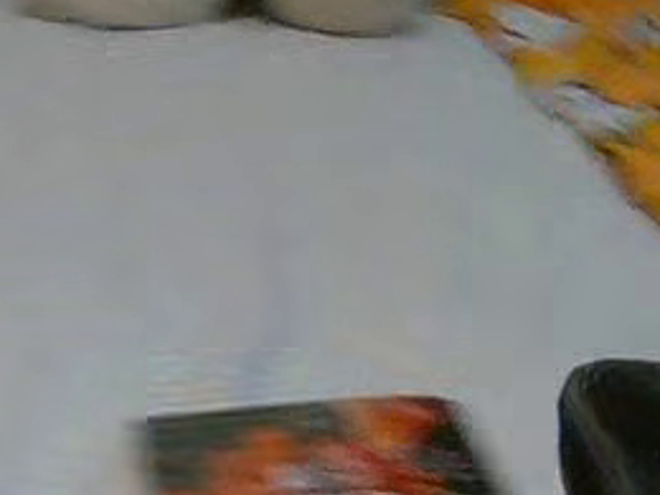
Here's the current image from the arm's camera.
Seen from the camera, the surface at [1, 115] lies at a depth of 795 millimetres.
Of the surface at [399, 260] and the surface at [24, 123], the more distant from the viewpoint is the surface at [24, 123].
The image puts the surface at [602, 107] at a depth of 947 millimetres.
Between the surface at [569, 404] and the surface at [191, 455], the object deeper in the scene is the surface at [191, 455].
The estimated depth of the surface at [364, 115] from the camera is 877 millimetres.
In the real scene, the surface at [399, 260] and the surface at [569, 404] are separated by 517 millimetres, point to point.
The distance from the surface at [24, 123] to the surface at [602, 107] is 495 millimetres.
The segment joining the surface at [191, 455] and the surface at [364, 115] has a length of 519 millimetres.
